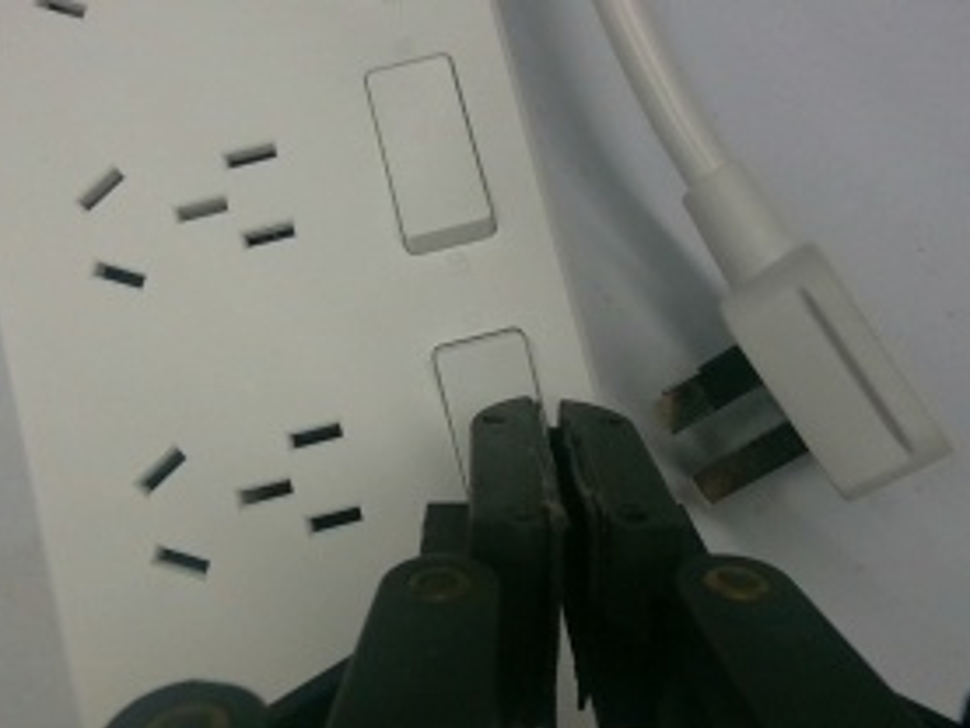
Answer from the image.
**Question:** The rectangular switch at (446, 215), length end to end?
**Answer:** 29 millimeters

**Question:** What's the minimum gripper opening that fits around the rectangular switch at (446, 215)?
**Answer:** 14 millimeters

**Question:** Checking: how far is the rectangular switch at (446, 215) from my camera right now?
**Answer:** 113 millimeters

